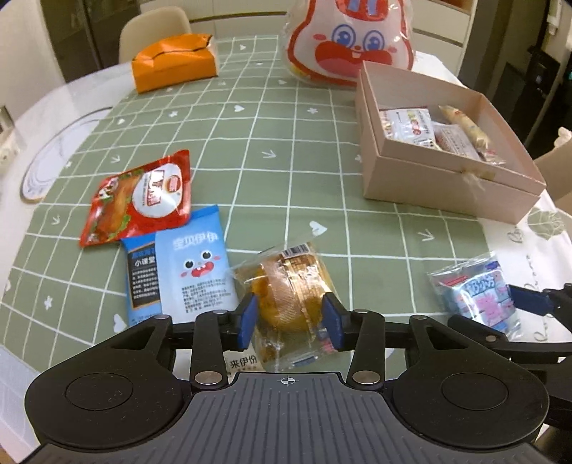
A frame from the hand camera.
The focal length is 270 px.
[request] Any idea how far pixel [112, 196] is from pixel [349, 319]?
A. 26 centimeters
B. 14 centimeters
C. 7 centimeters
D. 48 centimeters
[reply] A
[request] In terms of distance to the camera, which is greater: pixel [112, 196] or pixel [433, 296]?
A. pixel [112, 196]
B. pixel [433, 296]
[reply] A
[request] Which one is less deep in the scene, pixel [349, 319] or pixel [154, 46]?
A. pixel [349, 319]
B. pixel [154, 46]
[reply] A
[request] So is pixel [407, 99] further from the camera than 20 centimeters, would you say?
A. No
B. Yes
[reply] B
